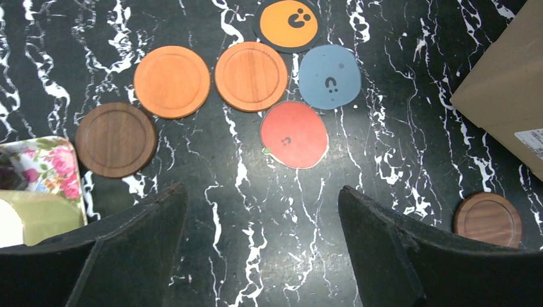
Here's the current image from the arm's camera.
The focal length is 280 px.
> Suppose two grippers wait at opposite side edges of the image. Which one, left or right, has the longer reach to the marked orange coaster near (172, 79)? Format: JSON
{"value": "right"}
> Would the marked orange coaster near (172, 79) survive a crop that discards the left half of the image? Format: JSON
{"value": "no"}
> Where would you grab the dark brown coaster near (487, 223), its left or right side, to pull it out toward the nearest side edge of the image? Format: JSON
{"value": "right"}
